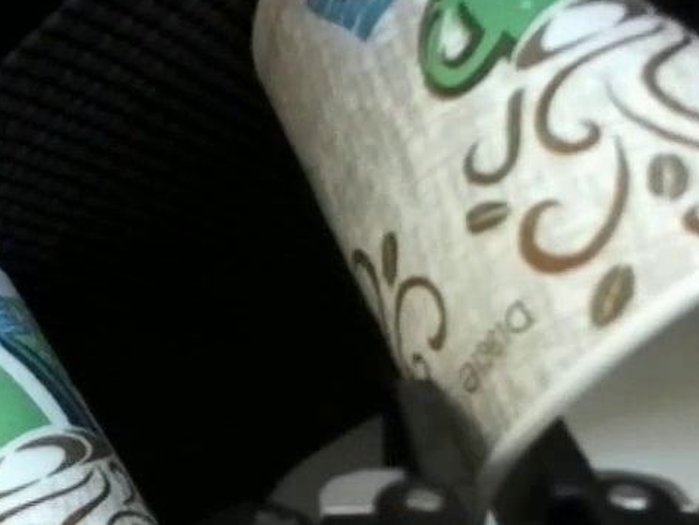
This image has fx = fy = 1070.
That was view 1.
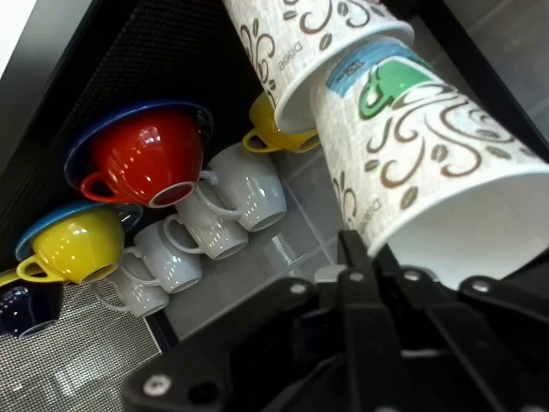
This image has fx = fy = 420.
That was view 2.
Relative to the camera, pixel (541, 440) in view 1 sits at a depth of 146 mm.
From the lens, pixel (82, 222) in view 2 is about 436 mm away.
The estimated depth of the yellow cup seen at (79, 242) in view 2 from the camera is 440 mm.
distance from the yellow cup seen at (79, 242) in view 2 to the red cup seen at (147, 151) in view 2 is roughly 163 mm
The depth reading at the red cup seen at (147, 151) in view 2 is 340 mm.
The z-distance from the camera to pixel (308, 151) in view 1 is 205 mm.
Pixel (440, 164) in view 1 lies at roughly 169 mm from the camera.
